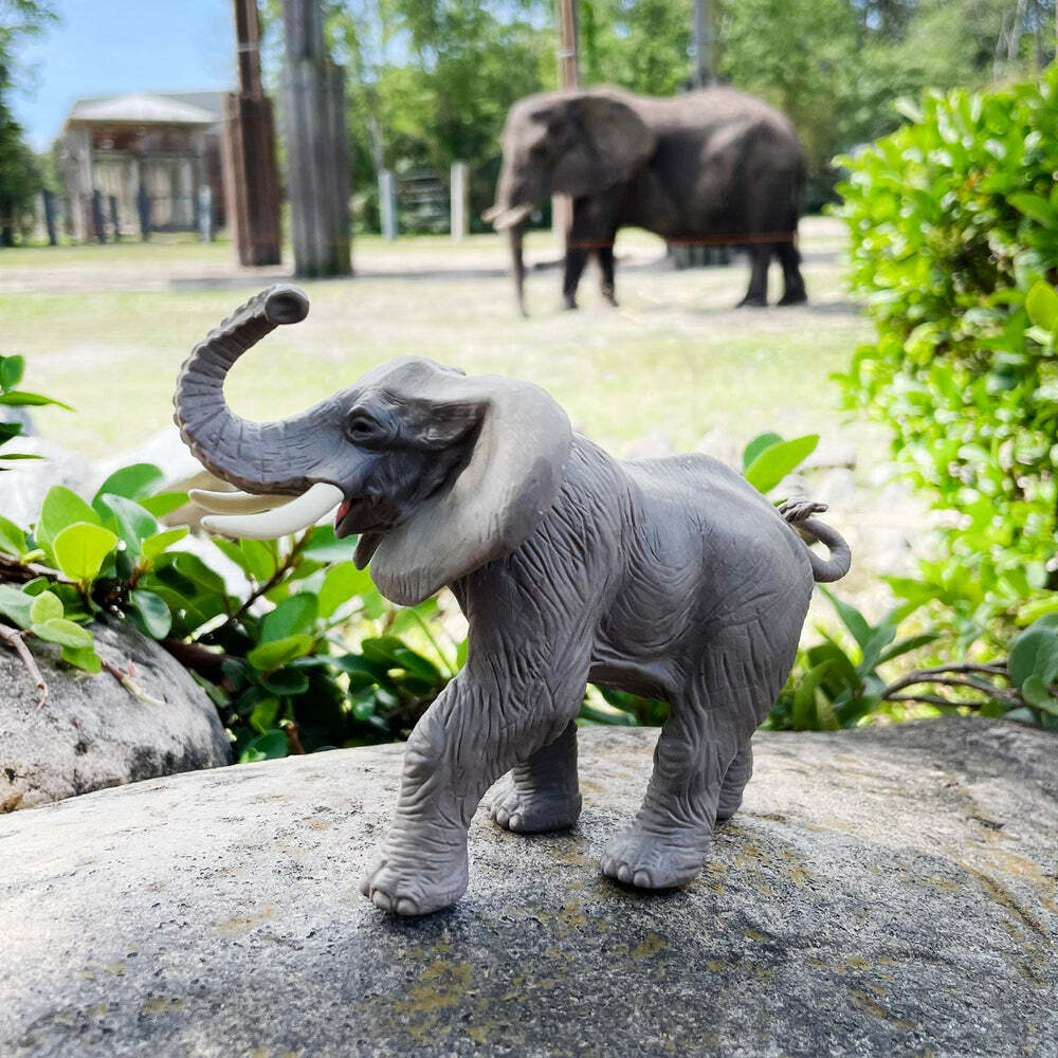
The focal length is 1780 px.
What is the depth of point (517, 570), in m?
0.450
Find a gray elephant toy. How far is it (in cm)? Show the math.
Location: (529, 593)
Endpoints: (206, 339), (751, 767)
Size in the image = √((751 - 206)² + (767 - 339)²) = 693 px
Real size ≈ 17.8 cm
Distance from the camera = focal length · real size / size in the image = 1780 · 17.8 / 693 = 45.7 cm
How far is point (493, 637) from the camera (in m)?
0.453
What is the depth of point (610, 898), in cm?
48.2
